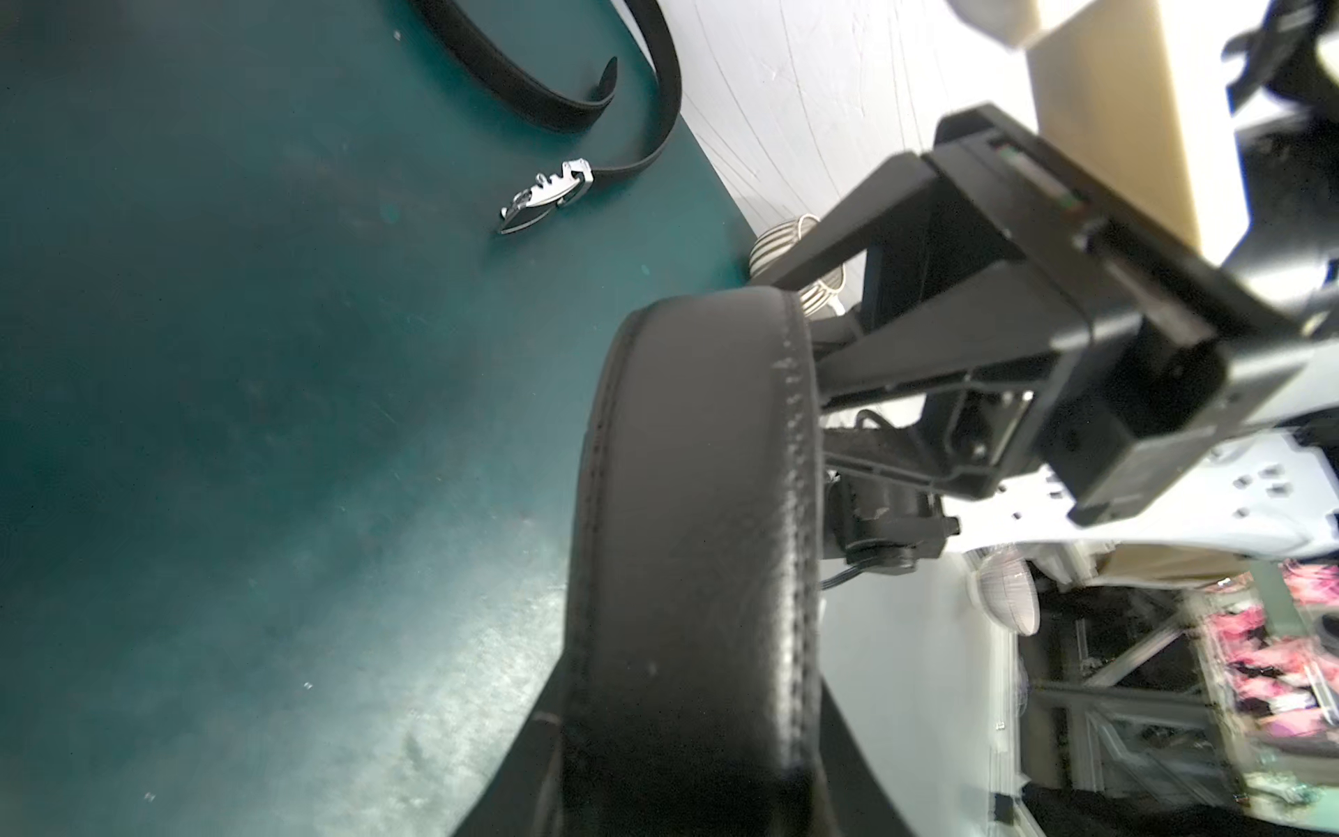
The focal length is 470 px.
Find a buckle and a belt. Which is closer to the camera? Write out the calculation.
Buckle: at (555, 190), depth ≈ 33.8 cm
Belt: at (565, 114), depth ≈ 38.4 cm
Compare the depths: 33.8 < 38.4
Answer: buckle
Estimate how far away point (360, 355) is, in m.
0.26
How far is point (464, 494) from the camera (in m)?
0.27
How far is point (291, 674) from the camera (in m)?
0.20
